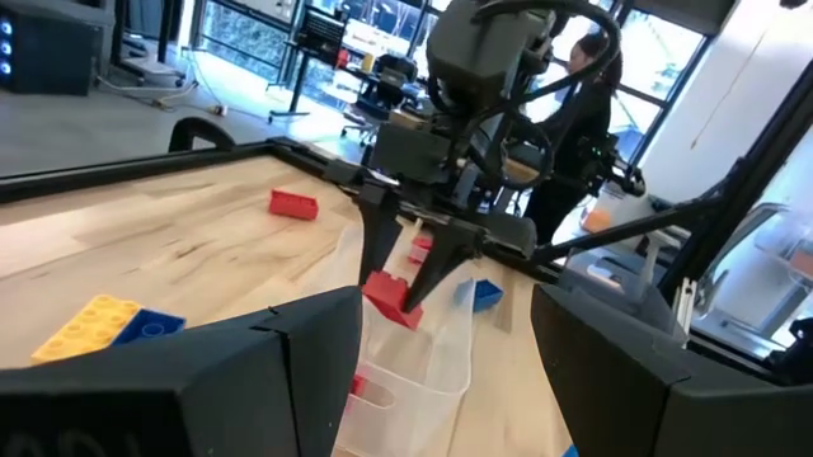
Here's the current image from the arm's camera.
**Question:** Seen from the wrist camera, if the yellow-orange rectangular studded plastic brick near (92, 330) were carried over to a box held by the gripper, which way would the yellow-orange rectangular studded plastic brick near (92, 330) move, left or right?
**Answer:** Right

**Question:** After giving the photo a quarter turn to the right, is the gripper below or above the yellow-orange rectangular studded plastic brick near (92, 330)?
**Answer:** Below

